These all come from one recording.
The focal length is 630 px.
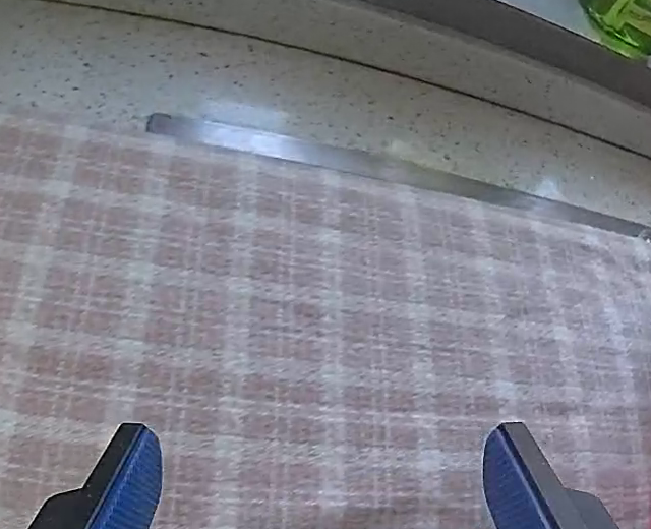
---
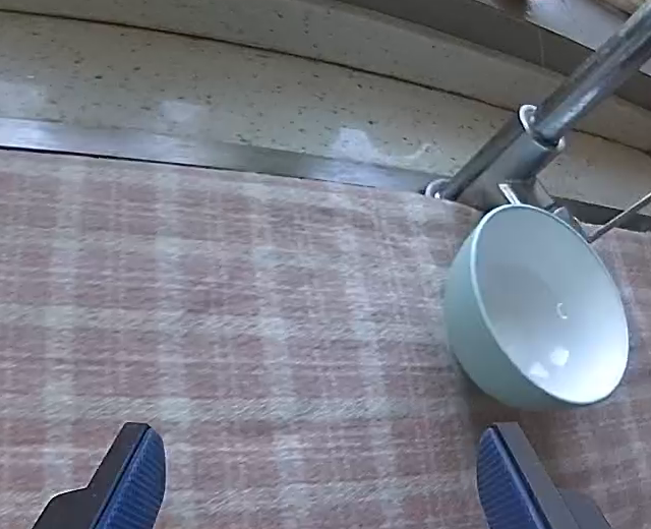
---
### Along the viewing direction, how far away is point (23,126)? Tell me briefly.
Roughly 31.2 cm from the viewpoint.

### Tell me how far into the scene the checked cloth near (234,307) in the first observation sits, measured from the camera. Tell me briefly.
The checked cloth near (234,307) in the first observation sits about 28.7 cm away.

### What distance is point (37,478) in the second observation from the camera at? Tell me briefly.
It's 20.9 cm away.

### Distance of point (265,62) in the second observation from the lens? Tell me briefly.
Looks like 42.5 cm.

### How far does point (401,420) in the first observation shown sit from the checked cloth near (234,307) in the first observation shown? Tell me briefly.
roughly 9.4 cm

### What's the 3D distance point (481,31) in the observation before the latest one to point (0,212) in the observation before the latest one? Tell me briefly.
Straight line: 36.5 cm.

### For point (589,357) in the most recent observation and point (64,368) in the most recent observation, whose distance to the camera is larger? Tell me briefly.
It's point (589,357) in the most recent observation.

